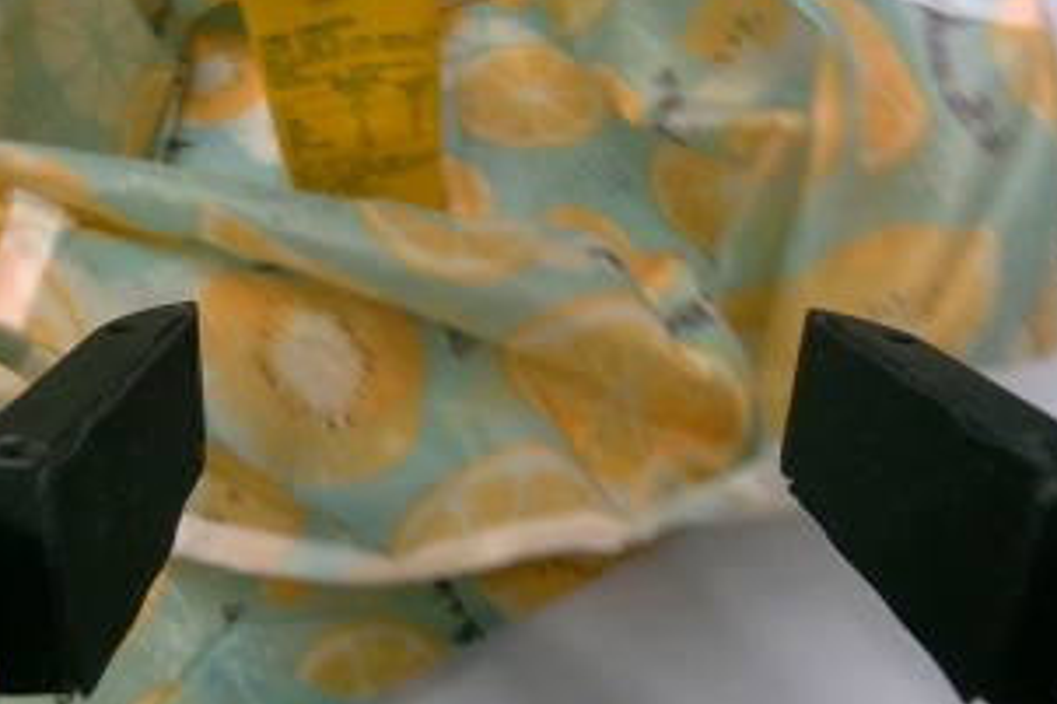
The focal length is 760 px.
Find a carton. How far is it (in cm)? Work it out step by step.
Position in the image: (334, 33)
Edge pixels: (250, 38), (439, 38)
Size in the image = 439 − 250 = 189 px
Real size ≈ 3.9 cm
Depth = focal length × real size / size in the image = 760 × 3.9 / 189 = 15.7 cm
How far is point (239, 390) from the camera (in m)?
0.126
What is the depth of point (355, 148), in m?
0.181
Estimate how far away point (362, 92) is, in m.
0.169
